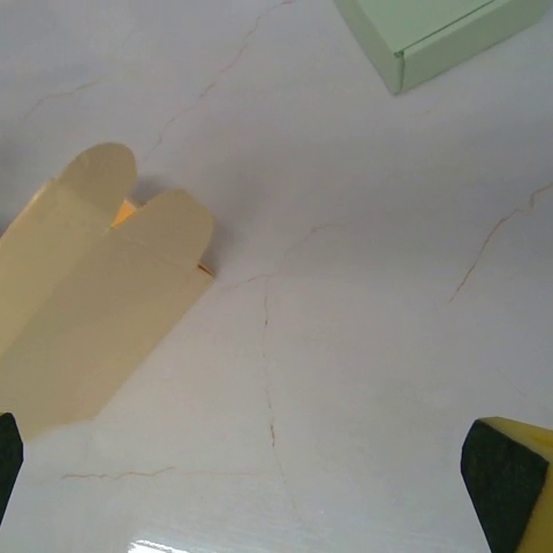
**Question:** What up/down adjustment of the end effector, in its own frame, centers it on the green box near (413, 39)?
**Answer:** up: 0.079 m

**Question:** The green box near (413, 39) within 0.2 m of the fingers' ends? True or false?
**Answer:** false

